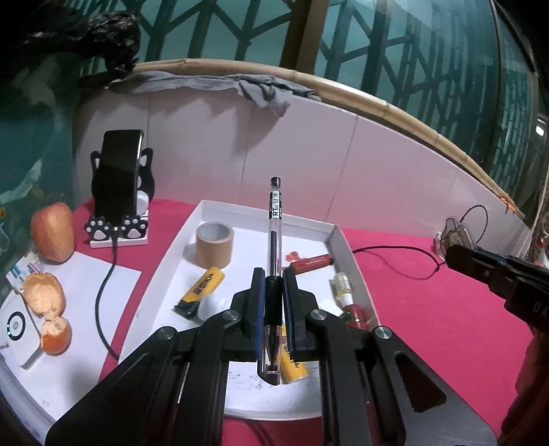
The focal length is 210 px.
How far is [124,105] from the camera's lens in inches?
11.18

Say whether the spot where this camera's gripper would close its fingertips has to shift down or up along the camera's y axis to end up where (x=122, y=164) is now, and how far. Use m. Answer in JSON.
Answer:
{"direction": "up", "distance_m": 0.129}

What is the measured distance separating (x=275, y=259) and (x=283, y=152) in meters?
0.297

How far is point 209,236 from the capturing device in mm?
278

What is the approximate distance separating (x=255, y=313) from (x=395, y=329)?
0.909 feet

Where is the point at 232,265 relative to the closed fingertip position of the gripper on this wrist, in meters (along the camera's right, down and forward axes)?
(-0.055, 0.023, 0.166)

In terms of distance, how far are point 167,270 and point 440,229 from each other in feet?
2.460

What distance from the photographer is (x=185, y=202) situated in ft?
1.340

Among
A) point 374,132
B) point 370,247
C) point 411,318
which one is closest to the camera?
point 411,318

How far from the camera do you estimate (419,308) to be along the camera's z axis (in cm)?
28.6

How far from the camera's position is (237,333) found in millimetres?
73

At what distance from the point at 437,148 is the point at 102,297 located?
78.7 centimetres

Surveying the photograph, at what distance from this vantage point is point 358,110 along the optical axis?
37.8 cm

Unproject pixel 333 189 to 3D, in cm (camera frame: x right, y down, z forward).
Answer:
(12.9, -7.4, 43.0)

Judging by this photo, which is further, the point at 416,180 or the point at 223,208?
the point at 416,180

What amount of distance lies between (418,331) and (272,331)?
0.959 ft

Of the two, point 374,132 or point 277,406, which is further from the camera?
point 374,132

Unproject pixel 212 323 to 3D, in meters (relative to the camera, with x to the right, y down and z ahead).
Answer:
(-0.023, 0.038, 0.073)

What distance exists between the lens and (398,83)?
504 millimetres

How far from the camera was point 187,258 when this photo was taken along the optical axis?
0.285 metres

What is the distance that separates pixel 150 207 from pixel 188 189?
8.4 cm

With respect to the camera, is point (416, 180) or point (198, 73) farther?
point (416, 180)

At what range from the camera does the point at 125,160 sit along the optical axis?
26.6 cm

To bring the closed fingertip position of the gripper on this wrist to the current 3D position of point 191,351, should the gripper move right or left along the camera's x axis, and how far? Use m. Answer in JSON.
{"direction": "left", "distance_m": 0.029}

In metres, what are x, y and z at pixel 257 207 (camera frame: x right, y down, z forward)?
(-0.028, -0.036, 0.434)

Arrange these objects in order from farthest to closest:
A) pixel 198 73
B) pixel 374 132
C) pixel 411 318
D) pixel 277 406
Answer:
1. pixel 374 132
2. pixel 198 73
3. pixel 411 318
4. pixel 277 406

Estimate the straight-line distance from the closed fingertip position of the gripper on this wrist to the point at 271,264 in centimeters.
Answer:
1.2
